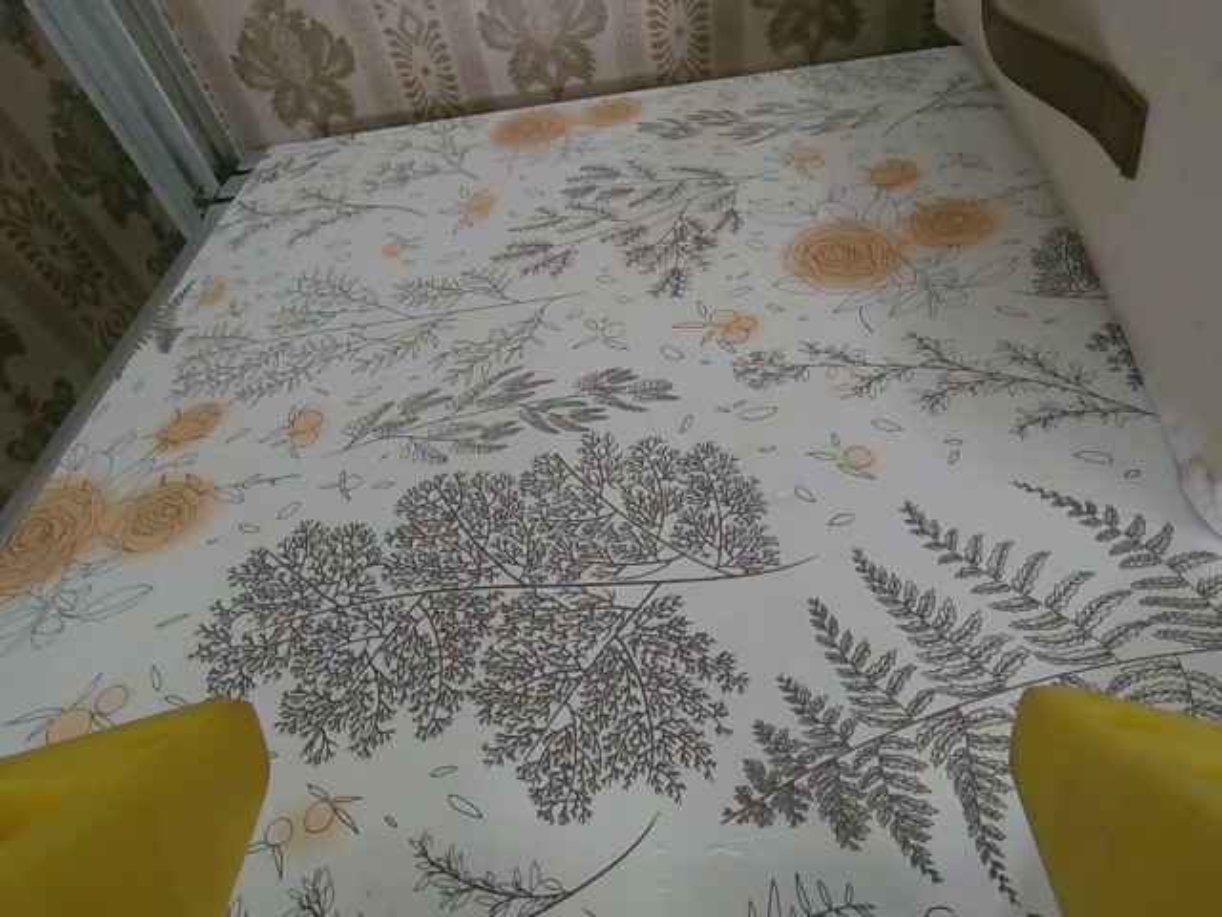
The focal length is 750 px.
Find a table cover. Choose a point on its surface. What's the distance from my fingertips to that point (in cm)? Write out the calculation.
Where the fingertips would meet: at (631, 732), depth ≈ 9.4 cm
Table cover: at (634, 478), depth ≈ 21.1 cm
Forward = object depth − fingertip depth = 21.1 − 9.4 = 11.7 cm
Right of the fingertips ≈ 0.3 cm
Down from the fingertips ≈ -2.9 cm
Total distance = √(forward² + right² + down²) = √(11.7² + 0.3² + (-2.9)²) = 12.1 cm
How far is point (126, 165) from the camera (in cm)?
39.6
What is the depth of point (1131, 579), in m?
0.17
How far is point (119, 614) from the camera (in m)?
0.21
